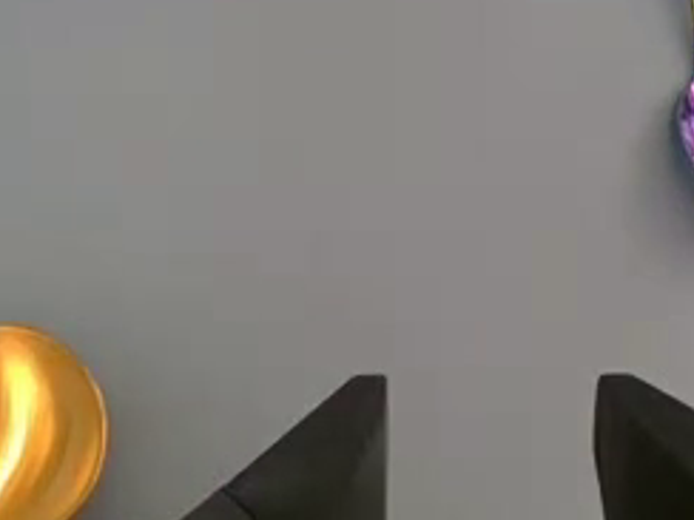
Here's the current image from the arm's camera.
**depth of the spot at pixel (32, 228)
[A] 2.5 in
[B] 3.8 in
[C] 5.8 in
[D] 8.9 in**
[D]

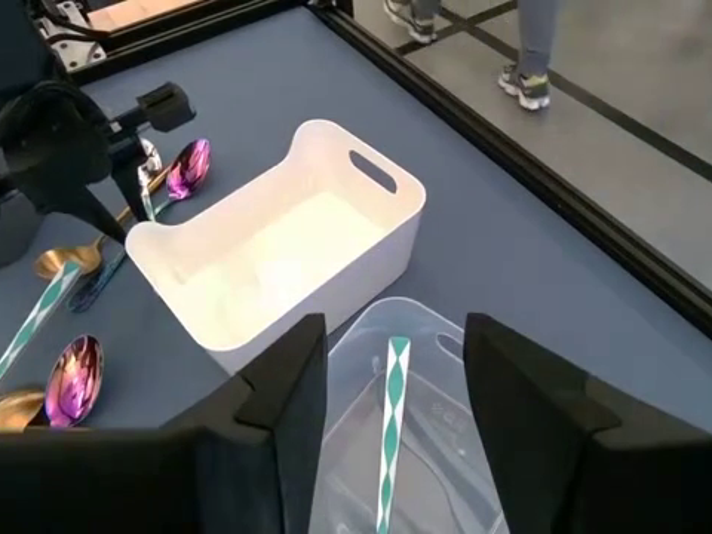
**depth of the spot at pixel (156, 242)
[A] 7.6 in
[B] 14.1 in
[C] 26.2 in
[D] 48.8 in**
[B]

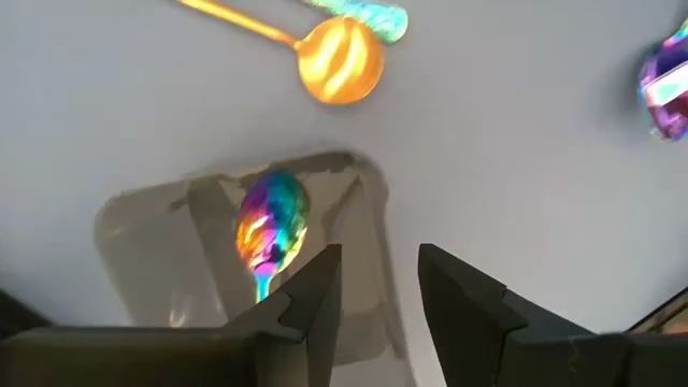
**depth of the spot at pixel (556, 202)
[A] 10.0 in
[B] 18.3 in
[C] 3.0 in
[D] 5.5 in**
[A]

